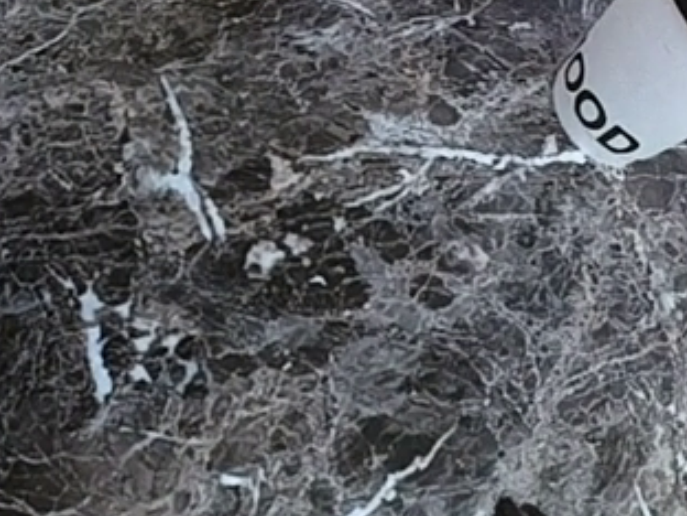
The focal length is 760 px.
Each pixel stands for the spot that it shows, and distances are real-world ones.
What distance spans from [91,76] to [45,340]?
0.348 feet

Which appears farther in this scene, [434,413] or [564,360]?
[564,360]

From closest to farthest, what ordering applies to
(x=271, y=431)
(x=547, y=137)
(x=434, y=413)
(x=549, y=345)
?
1. (x=271, y=431)
2. (x=434, y=413)
3. (x=549, y=345)
4. (x=547, y=137)

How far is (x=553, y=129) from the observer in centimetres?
35.6

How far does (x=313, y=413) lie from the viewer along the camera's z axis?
0.270 meters

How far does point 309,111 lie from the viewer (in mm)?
308

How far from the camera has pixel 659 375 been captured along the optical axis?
13.17 inches

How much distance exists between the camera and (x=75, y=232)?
0.257 m

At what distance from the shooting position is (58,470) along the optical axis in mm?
231

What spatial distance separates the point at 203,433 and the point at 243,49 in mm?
157

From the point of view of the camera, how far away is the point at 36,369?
238mm

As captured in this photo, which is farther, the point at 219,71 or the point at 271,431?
the point at 219,71

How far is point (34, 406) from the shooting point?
23.5cm

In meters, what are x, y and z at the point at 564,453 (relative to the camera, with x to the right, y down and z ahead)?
(0.094, 0.082, 0.304)

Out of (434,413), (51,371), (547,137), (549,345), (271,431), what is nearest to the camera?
(51,371)

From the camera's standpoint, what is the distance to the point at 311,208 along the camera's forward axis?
0.295 meters

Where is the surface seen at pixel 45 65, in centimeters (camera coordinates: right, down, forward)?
(-11.6, -7.4, 27.1)

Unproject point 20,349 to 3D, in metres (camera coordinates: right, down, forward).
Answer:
(-0.107, 0.033, 0.238)

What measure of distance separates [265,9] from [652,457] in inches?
10.46

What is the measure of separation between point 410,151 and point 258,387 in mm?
121

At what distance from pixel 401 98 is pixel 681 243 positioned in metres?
0.167

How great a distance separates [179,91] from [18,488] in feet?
0.533

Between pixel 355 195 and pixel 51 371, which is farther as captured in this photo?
pixel 355 195
